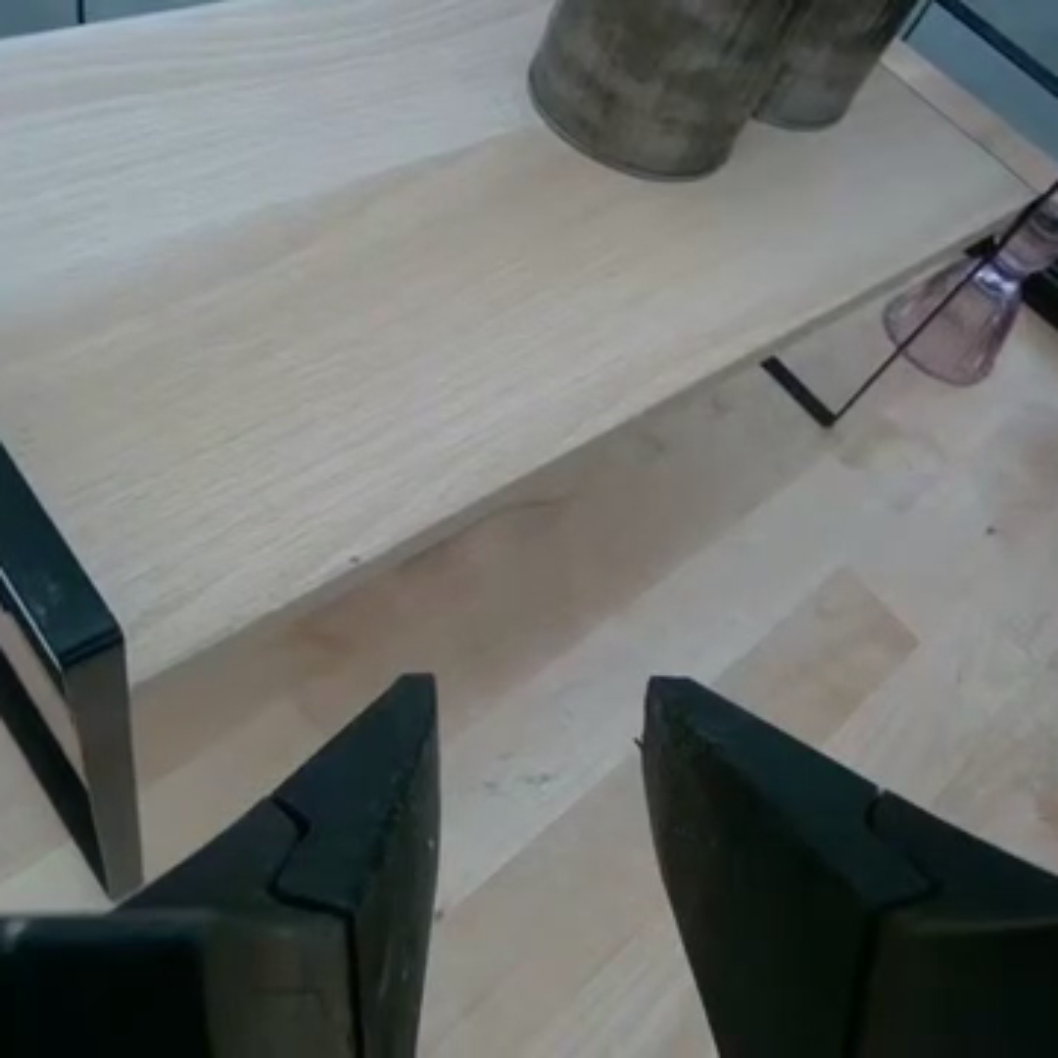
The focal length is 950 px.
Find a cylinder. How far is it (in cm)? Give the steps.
Position in the image: (656, 69)
Opposite edges: (530, 89), (765, 89)
Span in the image = 765 − 530 = 235 px
Real span ≈ 7.5 cm
Distance from the camera = focal length × real span ÷ span in the image = 950 × 7.5 ÷ 235 = 30.3 cm
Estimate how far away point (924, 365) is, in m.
0.540
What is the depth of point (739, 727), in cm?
8.9
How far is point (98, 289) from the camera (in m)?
0.236
